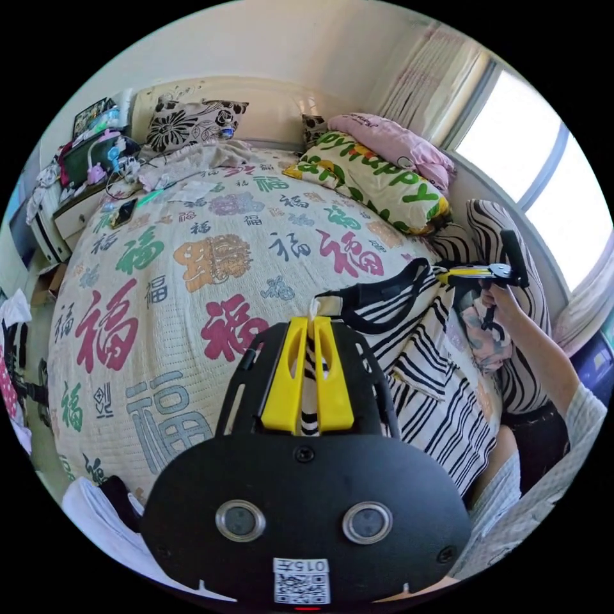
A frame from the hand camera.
[request] What's the z-distance of the spot at pixel column 214, row 338 from the camera?
A: 52.6 centimetres B: 24.3 centimetres
[reply] B: 24.3 centimetres
[request] What's the z-distance of the spot at pixel column 158, row 267 from the camera?
A: 218.9 centimetres B: 107.5 centimetres C: 52.8 centimetres D: 25.9 centimetres
[reply] D: 25.9 centimetres
[request] What's the z-distance of the spot at pixel column 398, row 170 from the camera?
A: 108.6 centimetres B: 55.7 centimetres
[reply] B: 55.7 centimetres
[request] What's the z-distance of the spot at pixel column 219, row 213 from the camera?
A: 26.7 centimetres B: 82.7 centimetres C: 38.9 centimetres D: 56.7 centimetres
[reply] C: 38.9 centimetres
[request] What's the z-distance of the spot at pixel column 177, row 237 from the camera?
A: 65.3 centimetres B: 31.3 centimetres C: 21.6 centimetres D: 45.2 centimetres
[reply] B: 31.3 centimetres
